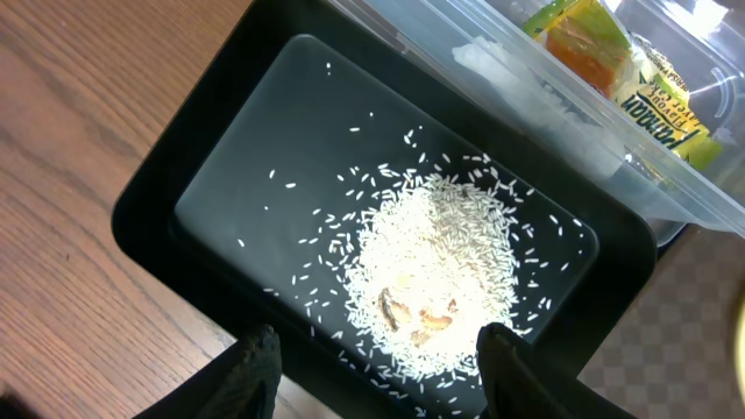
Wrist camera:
The approach depth from the fingertips to the black tray at pixel [306, 104] is about 18.8 centimetres.
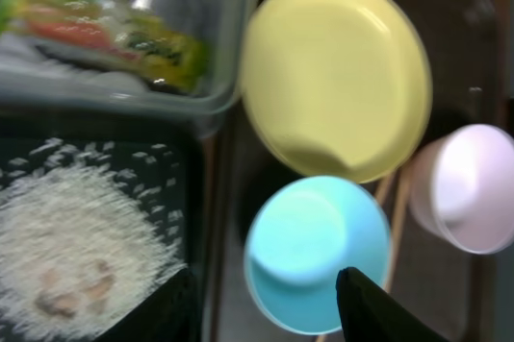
The approach depth from the fingertips to the black tray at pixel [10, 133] is about 12.7 centimetres.
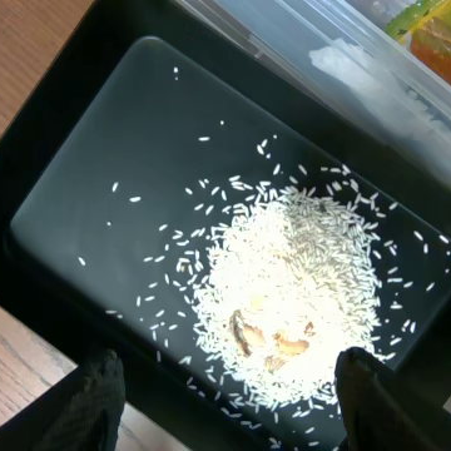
The approach depth from the fingertips to the black tray at pixel [149, 102] is about 19.1 centimetres.
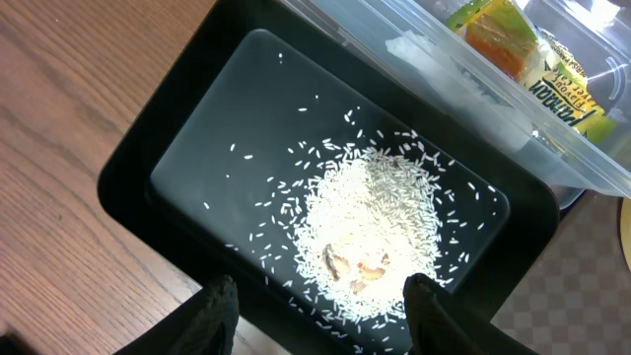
The approach depth from the fingertips to the black tray at pixel [246, 114] is about 17.9 centimetres.
